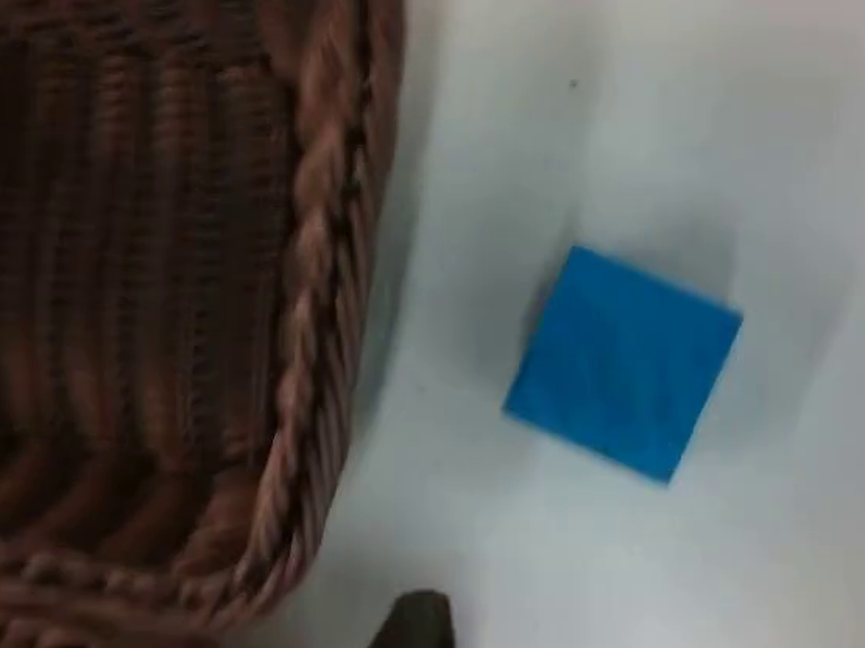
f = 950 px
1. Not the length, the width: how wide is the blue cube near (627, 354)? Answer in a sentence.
The width across the blue cube near (627, 354) works out to 4.7 cm.
